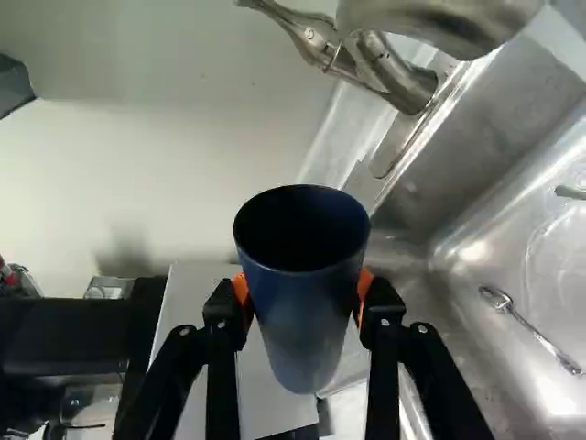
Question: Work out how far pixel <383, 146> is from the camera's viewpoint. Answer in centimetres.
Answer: ~37.3 cm

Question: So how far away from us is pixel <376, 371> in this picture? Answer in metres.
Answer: ~0.099 m

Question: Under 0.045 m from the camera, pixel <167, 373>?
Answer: No

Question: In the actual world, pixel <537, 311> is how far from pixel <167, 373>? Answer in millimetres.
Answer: ~485 mm

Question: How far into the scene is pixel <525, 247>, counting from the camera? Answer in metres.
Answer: ~0.348 m

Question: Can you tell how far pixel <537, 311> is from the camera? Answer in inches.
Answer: ~12.9 in

